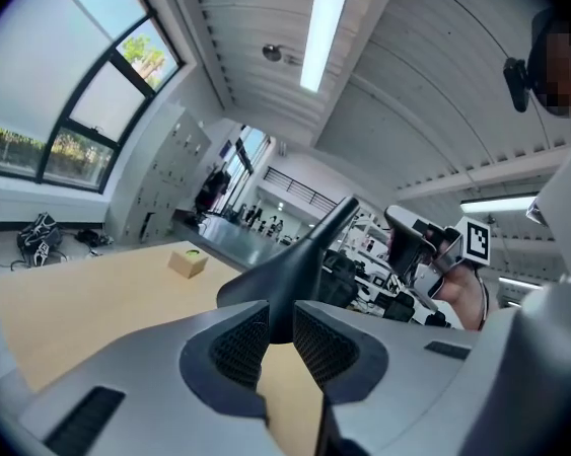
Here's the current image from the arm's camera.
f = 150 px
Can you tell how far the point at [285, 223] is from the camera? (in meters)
4.73 m
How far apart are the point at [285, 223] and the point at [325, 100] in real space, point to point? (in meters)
3.50 m
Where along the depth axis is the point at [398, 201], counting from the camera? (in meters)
2.74 m
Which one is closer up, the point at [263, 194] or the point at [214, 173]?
The point at [214, 173]
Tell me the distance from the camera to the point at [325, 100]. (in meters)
1.61 m
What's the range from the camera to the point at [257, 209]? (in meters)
4.71 m
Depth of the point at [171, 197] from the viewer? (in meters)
1.91 m
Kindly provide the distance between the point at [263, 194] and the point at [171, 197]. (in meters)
2.99 m
